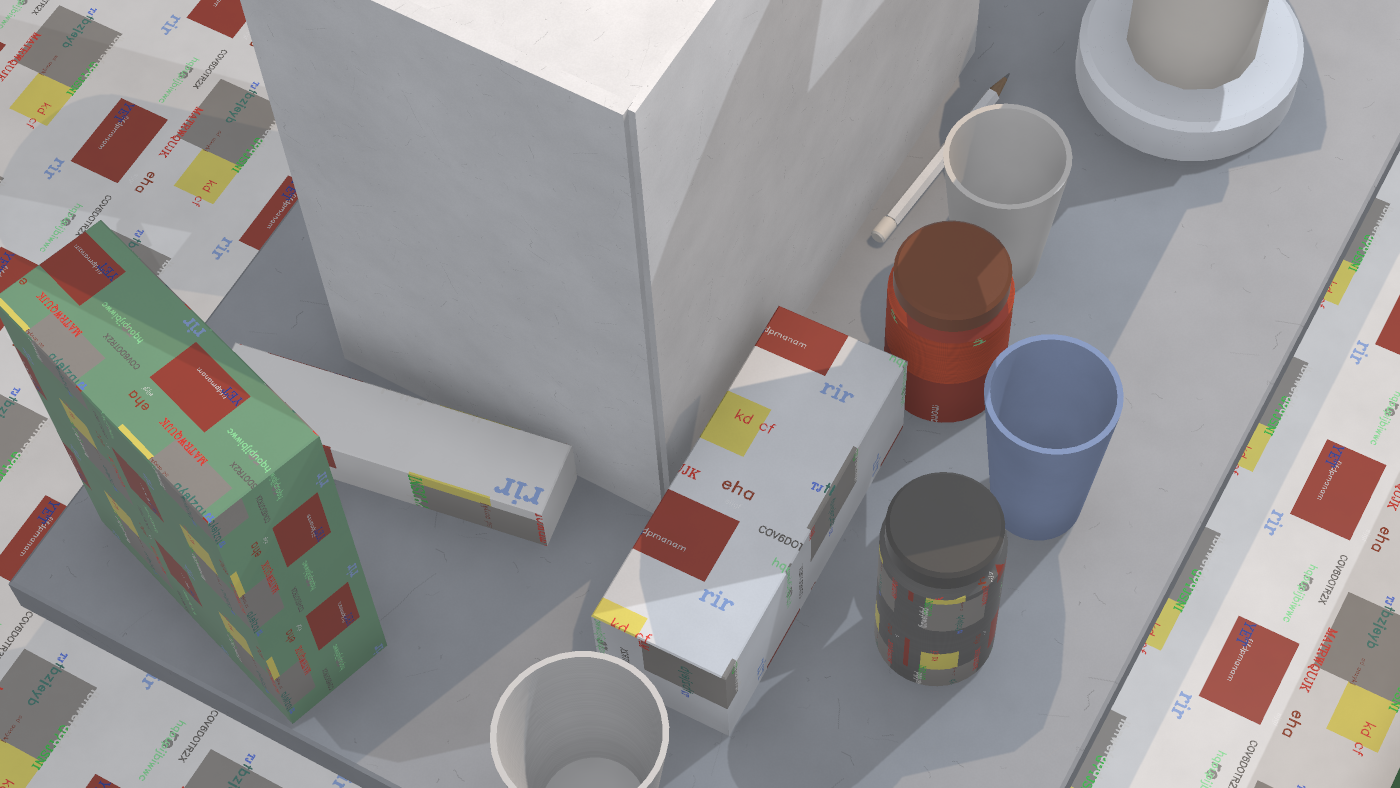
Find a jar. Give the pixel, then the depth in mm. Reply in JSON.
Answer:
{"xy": [939, 578], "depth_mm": 1210}

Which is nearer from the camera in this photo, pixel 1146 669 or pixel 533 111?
pixel 533 111

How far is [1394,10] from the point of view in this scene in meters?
1.515

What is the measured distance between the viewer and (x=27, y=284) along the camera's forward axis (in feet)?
3.908

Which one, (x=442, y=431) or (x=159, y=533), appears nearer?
(x=159, y=533)

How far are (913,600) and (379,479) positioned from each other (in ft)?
0.984

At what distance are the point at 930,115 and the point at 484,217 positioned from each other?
14.61 inches

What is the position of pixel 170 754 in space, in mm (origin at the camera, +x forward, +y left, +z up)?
(2099, 420, -286)

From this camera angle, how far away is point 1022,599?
1337 mm

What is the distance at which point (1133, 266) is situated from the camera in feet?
4.706

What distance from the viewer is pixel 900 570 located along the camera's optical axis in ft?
4.015

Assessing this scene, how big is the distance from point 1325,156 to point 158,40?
4.334 feet

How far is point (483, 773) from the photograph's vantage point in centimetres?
130.0

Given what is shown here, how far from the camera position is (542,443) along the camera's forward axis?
4.429ft

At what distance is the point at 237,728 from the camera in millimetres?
2109

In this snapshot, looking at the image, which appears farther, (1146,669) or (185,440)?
(1146,669)

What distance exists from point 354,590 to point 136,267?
0.191 meters

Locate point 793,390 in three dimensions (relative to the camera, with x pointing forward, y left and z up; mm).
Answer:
(1323, -47, 2)
